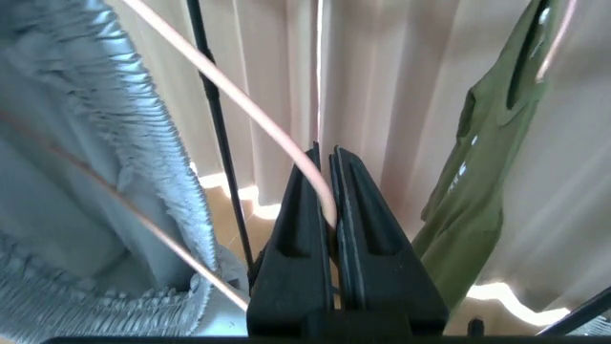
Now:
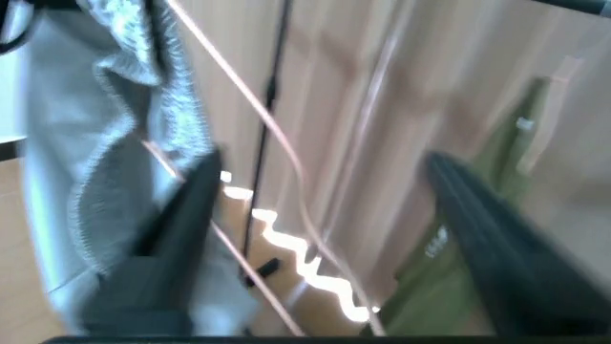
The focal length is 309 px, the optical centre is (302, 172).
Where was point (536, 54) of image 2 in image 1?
out of view
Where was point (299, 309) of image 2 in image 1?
hidden
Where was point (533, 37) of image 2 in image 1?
out of view
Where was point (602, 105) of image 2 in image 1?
out of view
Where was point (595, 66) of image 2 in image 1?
out of view
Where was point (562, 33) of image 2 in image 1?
out of view
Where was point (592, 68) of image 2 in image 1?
out of view
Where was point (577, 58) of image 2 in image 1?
out of view
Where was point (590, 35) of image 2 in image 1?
out of view
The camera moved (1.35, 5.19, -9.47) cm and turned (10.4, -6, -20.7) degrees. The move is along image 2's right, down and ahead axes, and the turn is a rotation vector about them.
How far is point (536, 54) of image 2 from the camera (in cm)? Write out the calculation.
In image 1: out of view, so can't triangulate
Estimated depth ≈ 51.8 cm
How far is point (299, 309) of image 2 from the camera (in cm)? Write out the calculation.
In image 1: hidden, so can't triangulate
Estimated depth ≈ 110.4 cm
